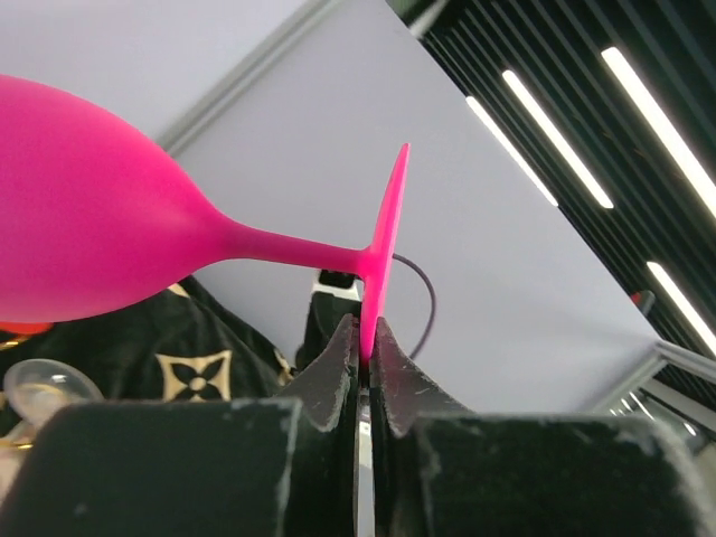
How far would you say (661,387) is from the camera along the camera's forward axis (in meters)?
4.247

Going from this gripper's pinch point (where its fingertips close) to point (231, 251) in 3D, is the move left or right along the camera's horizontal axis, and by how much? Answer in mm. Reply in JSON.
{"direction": "left", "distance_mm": 41}

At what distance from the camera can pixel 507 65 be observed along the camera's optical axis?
8.931 feet

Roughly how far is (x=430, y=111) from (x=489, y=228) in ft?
0.861

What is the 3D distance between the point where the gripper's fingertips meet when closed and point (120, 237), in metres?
0.079

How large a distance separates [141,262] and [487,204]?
834 mm

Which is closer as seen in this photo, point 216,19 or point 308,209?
point 216,19

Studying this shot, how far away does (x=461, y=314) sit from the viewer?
0.922 meters

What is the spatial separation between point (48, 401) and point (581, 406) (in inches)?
40.17

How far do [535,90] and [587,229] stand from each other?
1248 mm

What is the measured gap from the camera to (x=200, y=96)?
77.6cm

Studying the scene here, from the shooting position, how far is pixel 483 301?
0.920 metres

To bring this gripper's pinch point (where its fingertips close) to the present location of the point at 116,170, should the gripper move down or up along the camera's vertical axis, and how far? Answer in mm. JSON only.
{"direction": "up", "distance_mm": 45}

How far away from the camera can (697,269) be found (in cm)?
267.4

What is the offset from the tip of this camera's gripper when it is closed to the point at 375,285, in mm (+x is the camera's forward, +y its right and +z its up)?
(-25, 2, 14)

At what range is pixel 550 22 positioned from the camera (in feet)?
7.150

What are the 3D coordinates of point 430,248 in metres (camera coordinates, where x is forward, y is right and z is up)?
(0.892, 0.135, 0.041)

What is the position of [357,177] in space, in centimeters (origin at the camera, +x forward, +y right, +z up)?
(86.1, -1.2, 18.1)

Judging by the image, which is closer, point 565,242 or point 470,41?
point 565,242

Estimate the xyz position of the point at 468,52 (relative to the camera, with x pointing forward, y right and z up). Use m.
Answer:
(2.943, 0.709, 1.473)

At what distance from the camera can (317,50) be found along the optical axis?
2.675 feet

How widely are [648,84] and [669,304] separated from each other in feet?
6.297

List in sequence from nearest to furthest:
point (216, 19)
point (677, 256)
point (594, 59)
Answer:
point (216, 19) → point (594, 59) → point (677, 256)

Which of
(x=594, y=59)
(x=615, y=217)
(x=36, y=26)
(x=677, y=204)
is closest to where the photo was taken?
(x=36, y=26)

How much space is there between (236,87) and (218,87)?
33 millimetres

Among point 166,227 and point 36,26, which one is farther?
point 36,26

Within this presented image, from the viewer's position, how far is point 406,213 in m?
0.876
